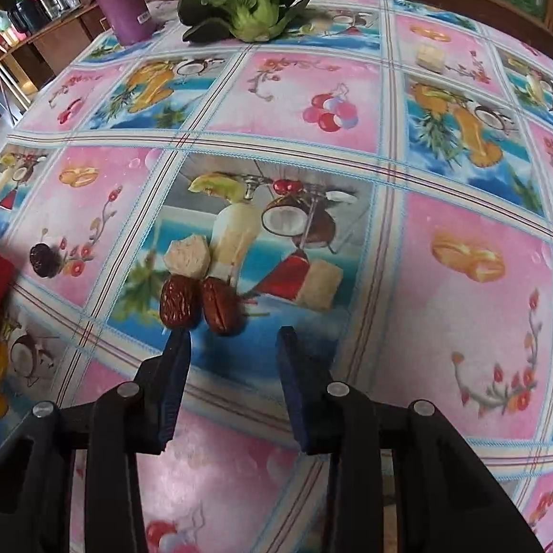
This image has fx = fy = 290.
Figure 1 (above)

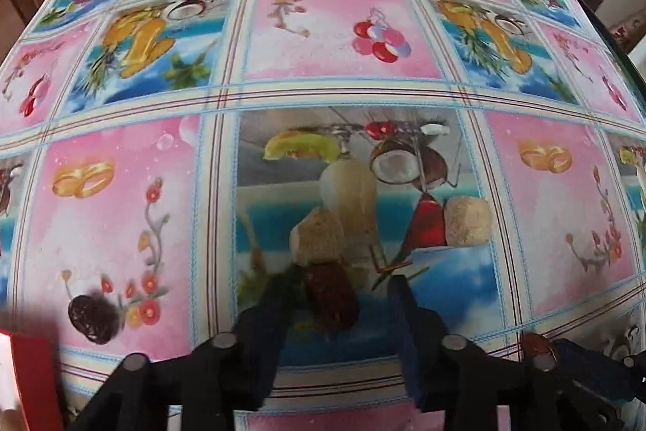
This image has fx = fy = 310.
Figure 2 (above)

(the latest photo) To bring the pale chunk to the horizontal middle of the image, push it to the left.
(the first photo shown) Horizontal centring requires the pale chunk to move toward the right.
